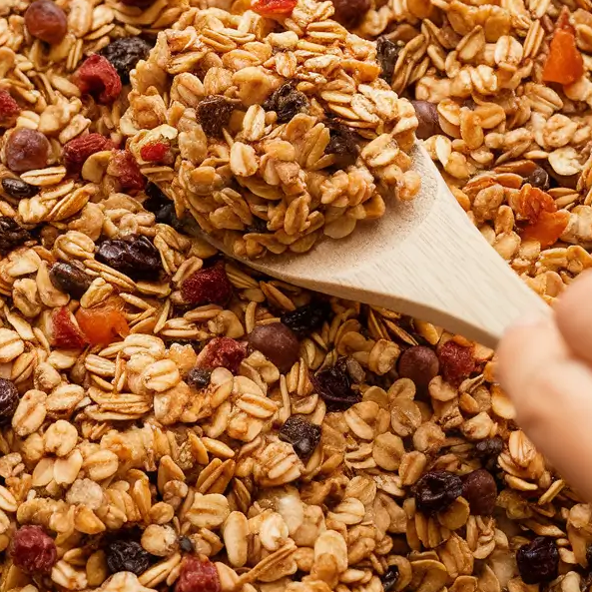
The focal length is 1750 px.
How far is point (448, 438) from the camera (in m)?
0.490
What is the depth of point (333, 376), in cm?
48.9
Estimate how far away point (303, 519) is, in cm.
47.1
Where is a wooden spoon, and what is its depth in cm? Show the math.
Pixel: (418, 266)
Opposite edges: (204, 236), (547, 307)
Size in the image = sqrt((547 - 204)**2 + (307 - 236)**2) = 350 px
Real size ~ 9.5 cm
Distance from the camera = focal length * real size / size in the image = 1750 * 9.5 / 350 = 47.5 cm
